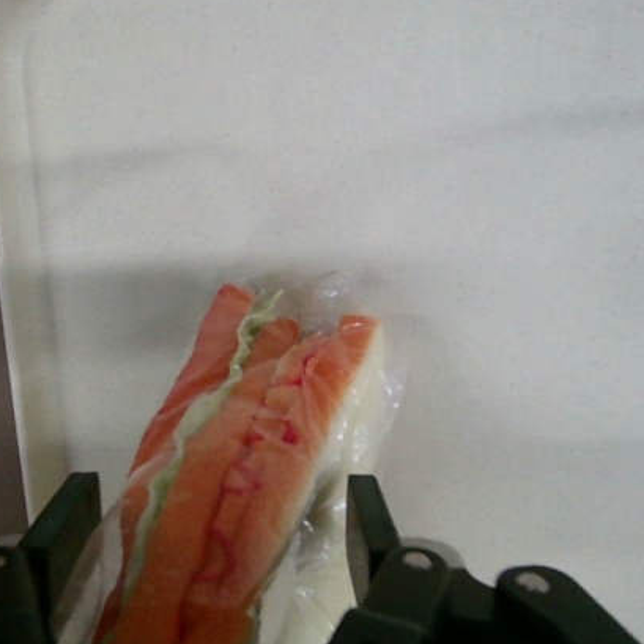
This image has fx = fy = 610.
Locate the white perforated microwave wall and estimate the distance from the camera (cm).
Not found
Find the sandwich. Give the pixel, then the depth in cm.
(236, 477), 13.0 cm
